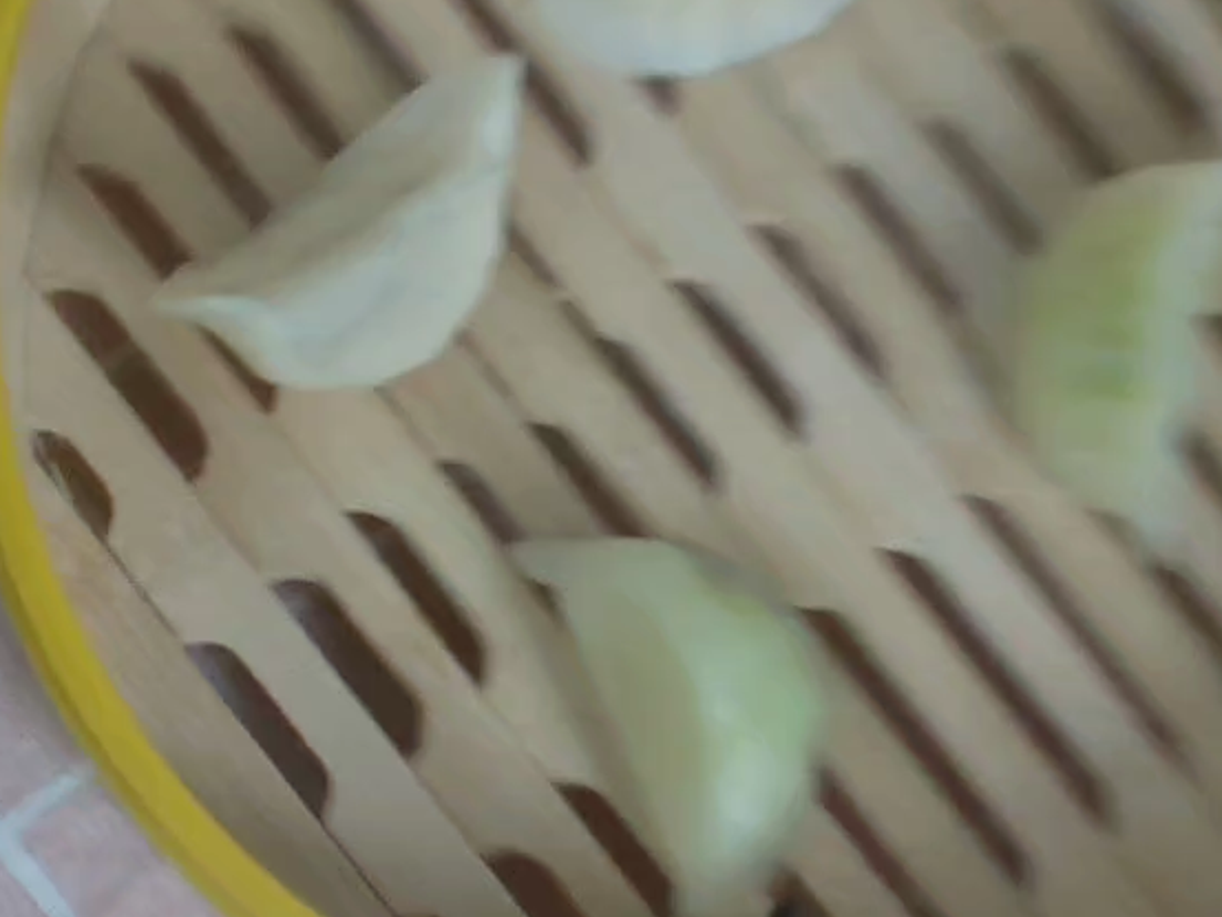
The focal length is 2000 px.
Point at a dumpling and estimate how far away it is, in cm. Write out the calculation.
Location: (343, 297)
Edges: (327, 169), (454, 334)
Apparent size = √((454 − 327)² + (334 − 169)²) = 208 px
Actual size ≈ 2.7 cm
Distance = focal length × actual size ÷ apparent size = 2000 × 2.7 ÷ 208 = 26.0 cm
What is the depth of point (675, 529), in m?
0.274
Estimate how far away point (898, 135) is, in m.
0.284
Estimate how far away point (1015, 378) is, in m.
0.278
